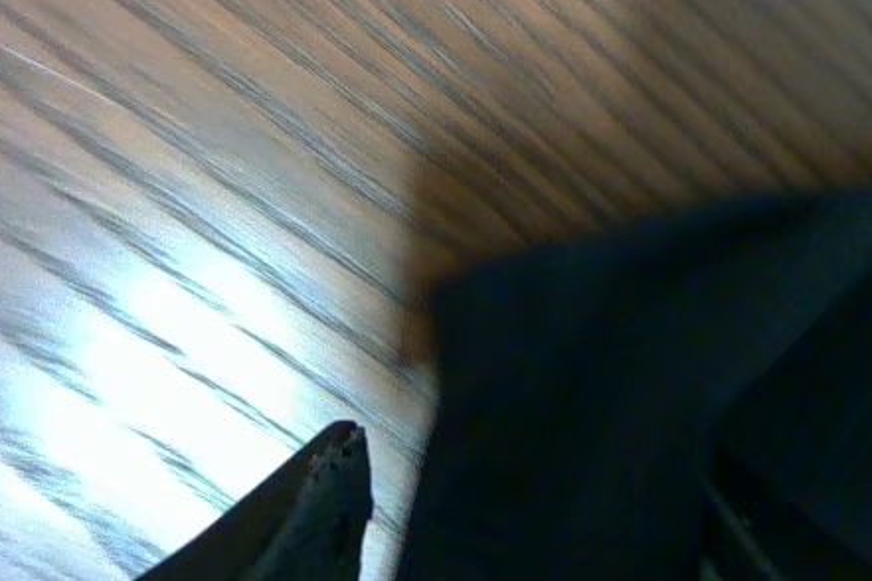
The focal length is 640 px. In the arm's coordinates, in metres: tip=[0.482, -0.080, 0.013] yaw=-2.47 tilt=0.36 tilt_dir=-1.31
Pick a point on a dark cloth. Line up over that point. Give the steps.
Dark cloth: at (871, 336)
Spot straight below the gripper: (492, 404)
Error right in the picture ≈ 0.072 m
Error up in the picture ≈ 0.010 m
Picture right, in the arm's axes = (cos(yaw), sin(yaw)) = (cos(-2.47), sin(-2.47)) = (-0.783, -0.622)
Picture up, in the arm's axes = (-sin(yaw), cos(yaw)) = (0.622, -0.783)
Move = error right × picture right + error up × picture up = 0.072 × (-0.783, -0.622) + 0.010 × (0.622, -0.783) = (-0.050, -0.053) m
Target = tip + move = (0.482, -0.080) + (-0.050, -0.053) = (0.432, -0.133) m
Distance to move = √((-0.050)² + (-0.053)²) = 0.073 m
Lined up to begin with (within 0.02 m)? 0.073 ≥ 0.02, so no
